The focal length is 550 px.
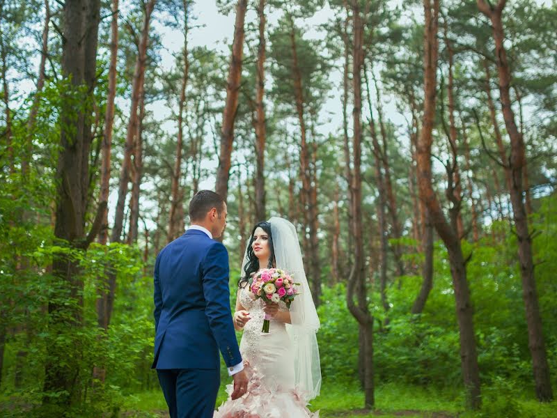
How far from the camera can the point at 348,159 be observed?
44.4 feet

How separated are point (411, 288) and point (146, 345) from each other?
9.90m

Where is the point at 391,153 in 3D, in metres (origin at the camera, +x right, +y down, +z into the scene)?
(6.04, -2.95, 29.35)

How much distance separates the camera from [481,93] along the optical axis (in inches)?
872

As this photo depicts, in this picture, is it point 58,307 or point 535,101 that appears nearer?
point 58,307

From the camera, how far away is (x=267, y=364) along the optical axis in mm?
5318

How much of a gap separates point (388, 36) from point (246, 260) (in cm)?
1444

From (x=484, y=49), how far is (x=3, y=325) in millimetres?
17026

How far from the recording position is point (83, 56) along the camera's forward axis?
696 centimetres

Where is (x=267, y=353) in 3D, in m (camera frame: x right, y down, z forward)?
(-0.10, 1.40, 5.35)

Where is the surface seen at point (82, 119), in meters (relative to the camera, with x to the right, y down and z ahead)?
(-2.42, -1.10, 6.83)

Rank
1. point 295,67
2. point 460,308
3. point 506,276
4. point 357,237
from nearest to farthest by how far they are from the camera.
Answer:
1. point 460,308
2. point 357,237
3. point 506,276
4. point 295,67

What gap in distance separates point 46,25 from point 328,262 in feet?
90.2

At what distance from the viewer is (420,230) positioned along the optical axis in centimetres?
3009

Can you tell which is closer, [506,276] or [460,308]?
[460,308]

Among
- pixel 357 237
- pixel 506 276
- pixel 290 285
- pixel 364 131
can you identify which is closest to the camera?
pixel 290 285

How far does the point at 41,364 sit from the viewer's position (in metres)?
6.12

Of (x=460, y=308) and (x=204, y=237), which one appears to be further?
(x=460, y=308)

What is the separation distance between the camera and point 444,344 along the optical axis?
13709 mm

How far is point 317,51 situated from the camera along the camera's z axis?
21.5 m

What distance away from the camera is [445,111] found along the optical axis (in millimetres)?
24285

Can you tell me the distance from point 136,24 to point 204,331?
514 inches

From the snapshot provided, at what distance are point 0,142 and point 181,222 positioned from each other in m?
24.9
